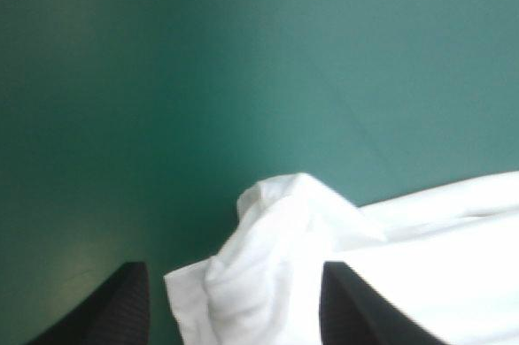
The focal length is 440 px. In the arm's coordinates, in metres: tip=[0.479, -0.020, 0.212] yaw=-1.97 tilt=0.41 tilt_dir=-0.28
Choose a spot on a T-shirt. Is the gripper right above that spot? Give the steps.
T-shirt: pixel (274, 287)
Spot straight below the gripper: (248, 244)
Offset right in the image: about 0.013 m
Offset up in the image: about -0.021 m
Image right, in the arm's axes = (cos(yaw), sin(yaw)) = (cos(-1.97), sin(-1.97)) = (-0.389, -0.921)
Image up, in the arm's axes = (-sin(yaw), cos(yaw)) = (0.921, -0.389)
Move = offset right * image right + offset up * image up = 0.013 * (-0.389, -0.921) + (-0.021) * (0.921, -0.389) = (-0.024, -0.004) m
Target = tip + move = (0.479, -0.020) + (-0.024, -0.004) = (0.455, -0.024) m
Distance to move = sqrt((-0.024)^2 + (-0.004)^2) = 0.024 m
Lined up (within 0.02 m)? 0.024 >= 0.02, so no
